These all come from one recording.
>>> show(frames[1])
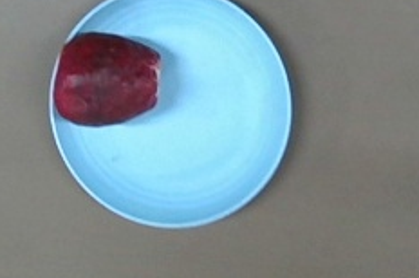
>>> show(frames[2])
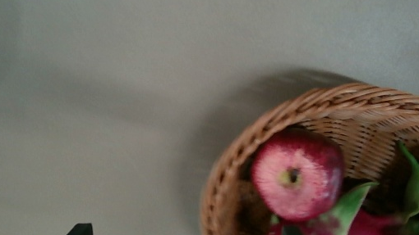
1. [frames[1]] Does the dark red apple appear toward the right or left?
left
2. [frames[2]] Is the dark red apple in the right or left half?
right
